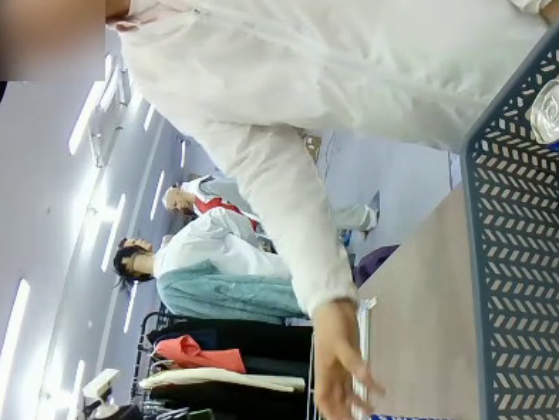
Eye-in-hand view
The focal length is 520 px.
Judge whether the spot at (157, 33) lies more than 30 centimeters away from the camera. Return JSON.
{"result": true}
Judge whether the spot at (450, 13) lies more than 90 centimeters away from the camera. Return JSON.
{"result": false}
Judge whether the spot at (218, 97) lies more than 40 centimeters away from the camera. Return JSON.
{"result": true}
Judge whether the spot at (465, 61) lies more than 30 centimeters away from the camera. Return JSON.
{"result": true}
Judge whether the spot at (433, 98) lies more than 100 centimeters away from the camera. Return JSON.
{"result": false}
